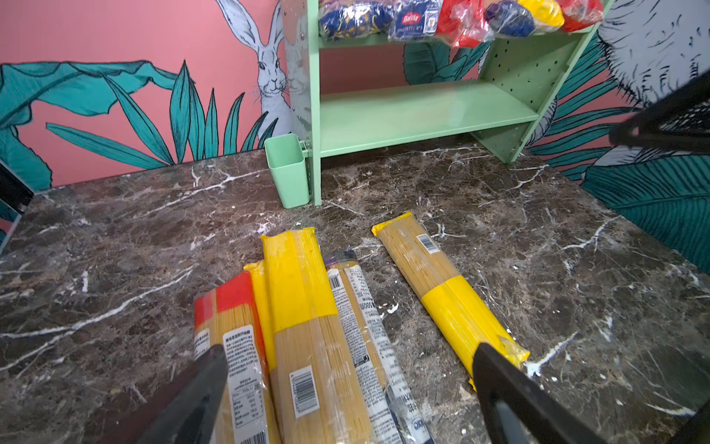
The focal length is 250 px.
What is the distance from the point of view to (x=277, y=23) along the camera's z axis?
0.51 metres

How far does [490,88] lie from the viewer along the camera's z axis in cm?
60.6

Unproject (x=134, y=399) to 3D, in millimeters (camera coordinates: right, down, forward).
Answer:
(-247, 200, 289)

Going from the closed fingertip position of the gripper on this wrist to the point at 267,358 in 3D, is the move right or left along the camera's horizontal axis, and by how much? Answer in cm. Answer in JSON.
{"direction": "left", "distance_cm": 9.6}

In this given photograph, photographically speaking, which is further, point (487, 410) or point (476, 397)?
point (476, 397)

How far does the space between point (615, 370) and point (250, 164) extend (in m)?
0.70

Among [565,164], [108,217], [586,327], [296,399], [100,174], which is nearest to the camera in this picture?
[296,399]

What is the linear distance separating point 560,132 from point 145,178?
1011 mm

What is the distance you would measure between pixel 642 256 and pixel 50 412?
899 mm

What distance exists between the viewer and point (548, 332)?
14.18 inches

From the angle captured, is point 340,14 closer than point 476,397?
Yes

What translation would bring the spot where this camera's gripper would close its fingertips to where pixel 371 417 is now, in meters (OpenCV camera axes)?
(0.026, 0.149, 0.169)

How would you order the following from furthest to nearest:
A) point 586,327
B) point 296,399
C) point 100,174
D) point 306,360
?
point 100,174 > point 586,327 > point 306,360 > point 296,399

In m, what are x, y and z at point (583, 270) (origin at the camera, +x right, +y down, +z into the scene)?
(0.408, 0.091, 0.430)

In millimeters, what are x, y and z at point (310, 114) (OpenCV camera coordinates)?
(-55, -137, 367)

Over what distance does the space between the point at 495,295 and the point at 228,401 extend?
0.39m

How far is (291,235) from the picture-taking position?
391mm

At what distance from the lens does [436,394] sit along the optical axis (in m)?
0.30

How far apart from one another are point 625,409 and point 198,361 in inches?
18.95

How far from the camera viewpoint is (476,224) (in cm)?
48.9

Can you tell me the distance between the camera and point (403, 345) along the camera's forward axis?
338 millimetres

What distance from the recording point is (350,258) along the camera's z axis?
1.300ft

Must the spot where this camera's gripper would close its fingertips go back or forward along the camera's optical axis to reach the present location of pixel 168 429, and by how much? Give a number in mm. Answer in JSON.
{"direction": "back", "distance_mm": 30}

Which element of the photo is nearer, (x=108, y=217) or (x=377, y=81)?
(x=108, y=217)

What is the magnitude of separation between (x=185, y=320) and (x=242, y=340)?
112 mm

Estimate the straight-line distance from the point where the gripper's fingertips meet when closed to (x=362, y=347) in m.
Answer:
0.23

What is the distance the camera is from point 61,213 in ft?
1.51
